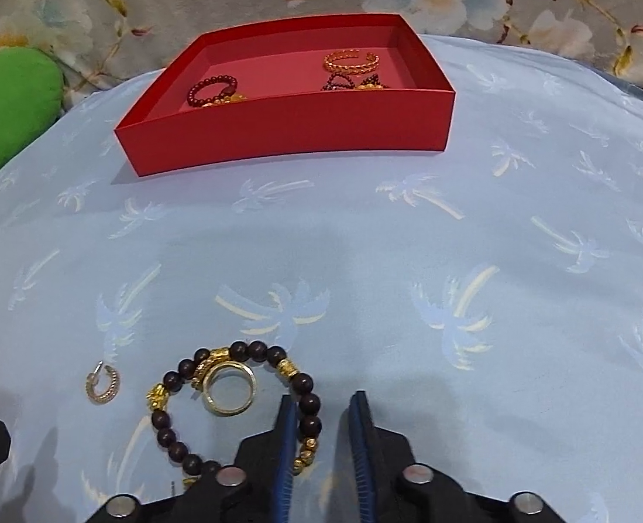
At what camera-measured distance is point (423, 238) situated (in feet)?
0.58

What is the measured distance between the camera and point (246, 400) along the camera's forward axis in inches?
4.96

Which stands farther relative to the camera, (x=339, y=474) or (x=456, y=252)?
(x=456, y=252)

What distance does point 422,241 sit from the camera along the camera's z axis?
177 millimetres

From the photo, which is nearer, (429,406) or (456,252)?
(429,406)

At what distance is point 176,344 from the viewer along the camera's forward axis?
0.15 metres

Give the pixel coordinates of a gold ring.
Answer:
(209,393)

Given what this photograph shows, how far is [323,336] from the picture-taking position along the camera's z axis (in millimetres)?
143

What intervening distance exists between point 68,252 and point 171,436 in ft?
0.53

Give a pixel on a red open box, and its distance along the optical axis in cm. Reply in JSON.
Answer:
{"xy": [286, 139], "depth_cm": 24.0}

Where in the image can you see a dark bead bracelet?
(169, 381)

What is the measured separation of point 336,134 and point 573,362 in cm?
19.6

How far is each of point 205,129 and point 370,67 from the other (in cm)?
20.0

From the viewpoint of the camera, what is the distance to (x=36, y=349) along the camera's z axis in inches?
5.92

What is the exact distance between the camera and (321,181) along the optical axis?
22.1 centimetres

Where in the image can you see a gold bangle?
(350,61)

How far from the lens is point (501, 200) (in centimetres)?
20.1

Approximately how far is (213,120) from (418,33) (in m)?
0.41

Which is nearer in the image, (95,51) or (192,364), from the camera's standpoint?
(192,364)

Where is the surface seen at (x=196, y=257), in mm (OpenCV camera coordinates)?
(-65, -3, 181)

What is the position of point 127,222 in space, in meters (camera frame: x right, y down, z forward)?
(-0.124, -0.029, 0.210)
